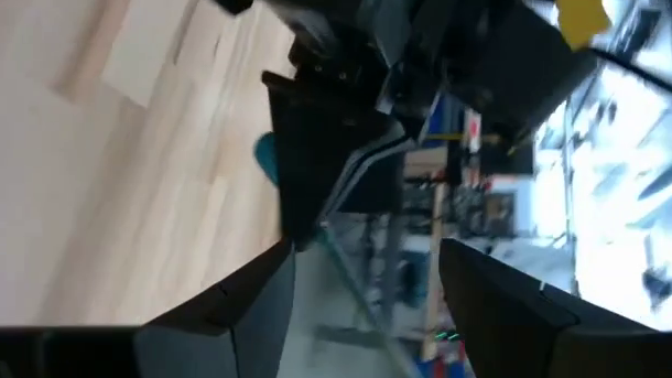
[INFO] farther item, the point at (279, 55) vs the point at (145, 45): The point at (279, 55)
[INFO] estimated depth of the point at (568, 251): 332.1 centimetres
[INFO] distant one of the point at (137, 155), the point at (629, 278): The point at (629, 278)
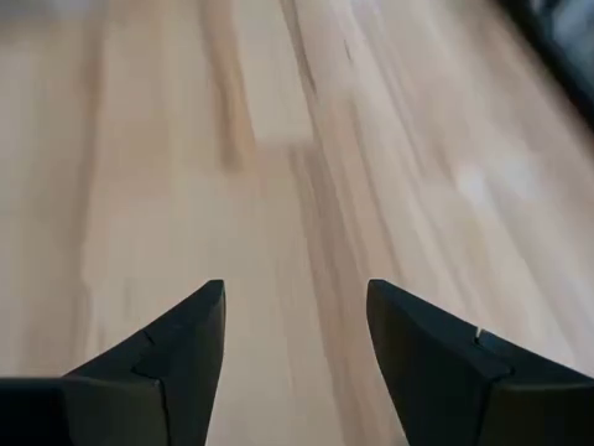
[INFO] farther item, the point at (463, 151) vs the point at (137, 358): The point at (463, 151)
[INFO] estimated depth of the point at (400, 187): 26.2 centimetres
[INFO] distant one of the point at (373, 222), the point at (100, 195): The point at (373, 222)
